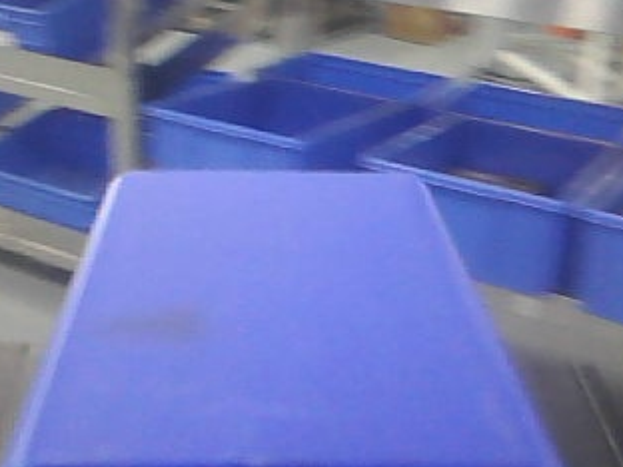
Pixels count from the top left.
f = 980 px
Query: Depth of the spot at pixel (410, 300) from the viewer?
Result: 10.0 cm
Query: From where the camera stands, is the spot at pixel (110, 460) or the spot at pixel (224, 294) closer?
Result: the spot at pixel (110, 460)
Query: the spot at pixel (510, 466) vs the spot at pixel (540, 402), which is further away
Result: the spot at pixel (540, 402)
Query: What distance is the spot at pixel (0, 406) from the camera at?
Result: 10.1 cm
Query: What's the camera depth reading for the spot at pixel (164, 310)?
Result: 9.5 cm
Query: Now find how far the spot at pixel (110, 460) is from the spot at pixel (540, 402).
Result: 4.8 cm
Query: Roughly how far is the spot at pixel (410, 300) from the spot at pixel (0, 406) in the actual scene?
Result: 4.3 cm
